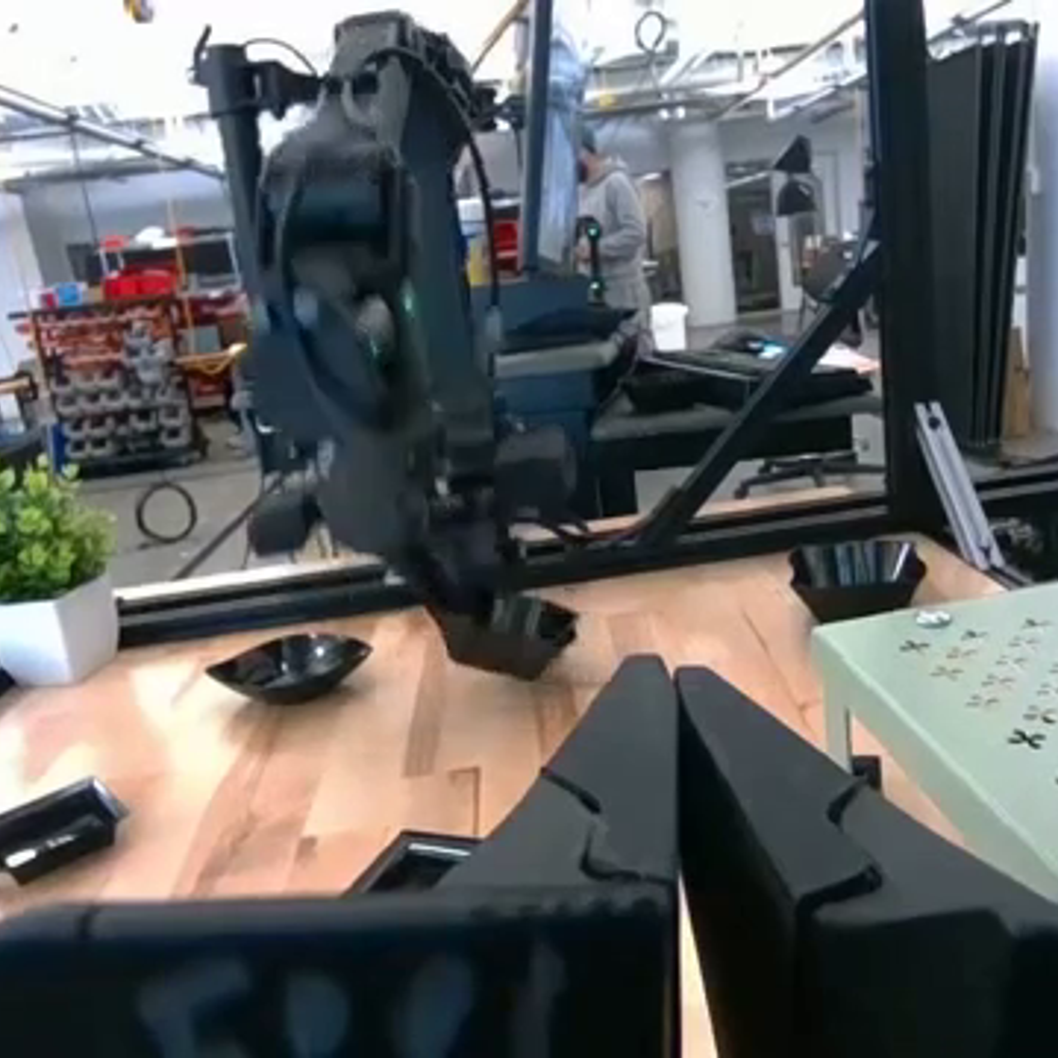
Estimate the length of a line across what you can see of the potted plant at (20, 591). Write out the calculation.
Actual size ≈ 16.5 cm
Edges: (13, 471), (27, 683)
Size in the image = √((27 - 13)² + (683 - 471)²) = 212 px
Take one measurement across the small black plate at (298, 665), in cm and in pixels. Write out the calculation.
Actual size ≈ 9.6 cm
Edges: (228, 685), (368, 651)
Size in the image = √((368 - 228)² + (685 - 651)²) = 144 px
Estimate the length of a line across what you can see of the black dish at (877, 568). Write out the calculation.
Actual size ≈ 9.6 cm
Edges: (792, 585), (923, 575)
Size in the image = √((923 - 792)² + (585 - 575)²) = 131 px
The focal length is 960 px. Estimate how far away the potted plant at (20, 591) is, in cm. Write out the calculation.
Depth = focal length × actual size / size in the image = 960 × 16.5 / 212 = 74.7 cm
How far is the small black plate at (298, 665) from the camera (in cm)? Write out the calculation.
Depth = focal length × actual size / size in the image = 960 × 9.6 / 144 = 64.0 cm
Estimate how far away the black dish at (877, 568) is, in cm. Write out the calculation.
Depth = focal length × actual size / size in the image = 960 × 9.6 / 131 = 70.4 cm
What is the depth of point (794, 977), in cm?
6.4
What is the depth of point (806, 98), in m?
3.981
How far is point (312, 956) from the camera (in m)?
0.036
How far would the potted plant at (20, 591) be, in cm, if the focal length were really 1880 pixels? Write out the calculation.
Depth = focal length × actual size / size in the image = 1880 × 16.5 / 212 = 146.3 cm
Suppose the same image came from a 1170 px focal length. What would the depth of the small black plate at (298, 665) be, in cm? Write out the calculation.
Depth = focal length × actual size / size in the image = 1170 × 9.6 / 144 = 78.0 cm
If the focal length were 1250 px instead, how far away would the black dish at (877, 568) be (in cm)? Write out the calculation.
Depth = focal length × actual size / size in the image = 1250 × 9.6 / 131 = 91.6 cm
